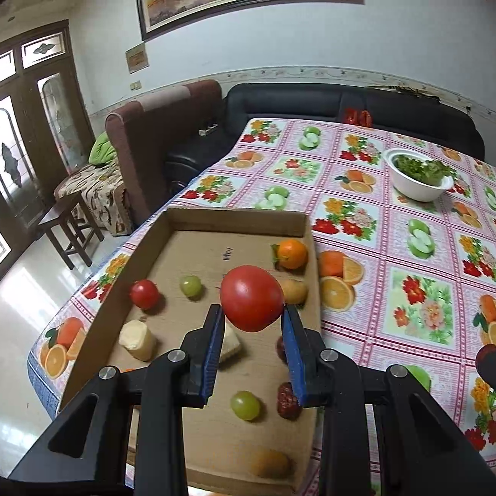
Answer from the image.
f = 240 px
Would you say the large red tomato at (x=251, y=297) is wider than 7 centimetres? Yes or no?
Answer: No.
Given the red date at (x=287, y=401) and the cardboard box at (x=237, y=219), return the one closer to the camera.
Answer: The red date.
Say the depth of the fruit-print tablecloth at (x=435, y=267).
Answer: 24.7 centimetres.
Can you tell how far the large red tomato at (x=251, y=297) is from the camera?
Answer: 10.8 centimetres.
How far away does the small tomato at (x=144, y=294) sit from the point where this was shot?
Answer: 22.5 centimetres.
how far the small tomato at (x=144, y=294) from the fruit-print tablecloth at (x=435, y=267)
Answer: 36.3 centimetres.
